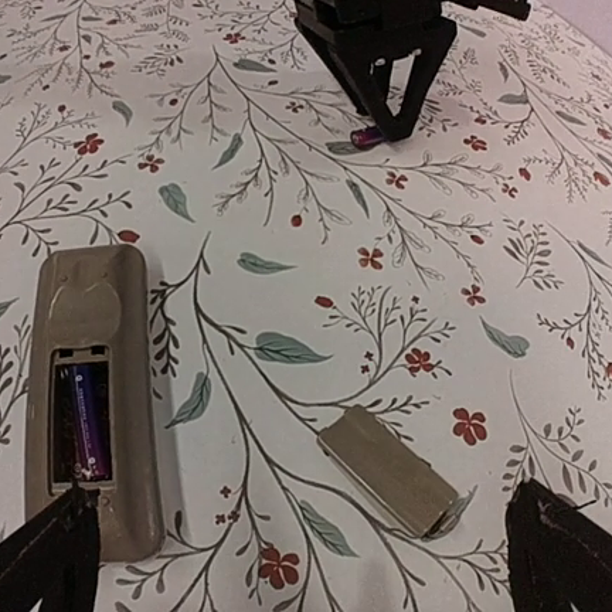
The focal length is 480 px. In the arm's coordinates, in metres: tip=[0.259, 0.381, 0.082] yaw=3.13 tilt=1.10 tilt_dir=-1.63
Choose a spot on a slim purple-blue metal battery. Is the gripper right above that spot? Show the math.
Slim purple-blue metal battery: at (92, 459)
Going straight down, the gripper lands at: (280, 545)
Offset right in the picture ≈ -0.065 m
Offset up in the picture ≈ 0.023 m
Picture right, in the arm's axes = (cos(yaw), sin(yaw)) = (cos(3.13), sin(3.13)) = (-1.000, 0.012)
Picture up, in the arm's axes = (-sin(yaw), cos(yaw)) = (-0.012, -1.000)
Move = offset right · picture right + offset up · picture up = -0.065 · (-1.000, 0.012) + 0.023 · (-0.012, -1.000) = (0.065, -0.024) m
Target = tip + move = (0.259, 0.381) + (0.065, -0.024) = (0.324, 0.357) m
Distance to move = √(0.065² + (-0.024)²) = 0.069 m
Lined up (within 0.02 m)? 0.069 ≥ 0.02, so no
